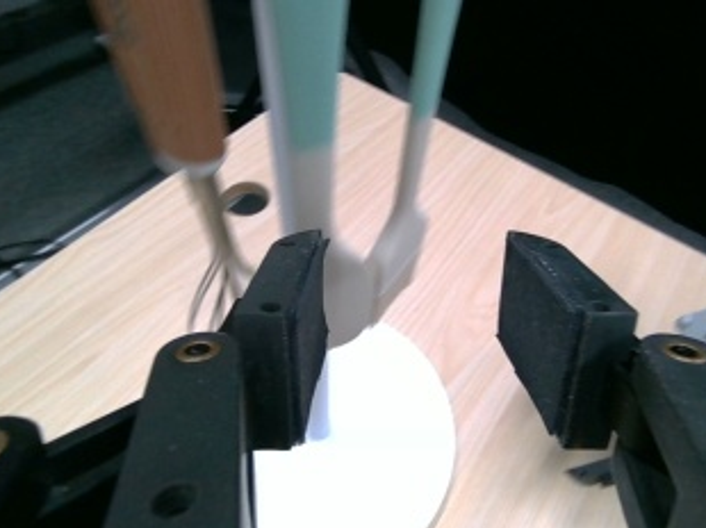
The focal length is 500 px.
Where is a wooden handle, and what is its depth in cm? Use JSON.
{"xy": [160, 33], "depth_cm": 9.8}
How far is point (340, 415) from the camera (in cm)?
38.3
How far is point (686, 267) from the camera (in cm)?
51.8
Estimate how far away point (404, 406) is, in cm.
39.1
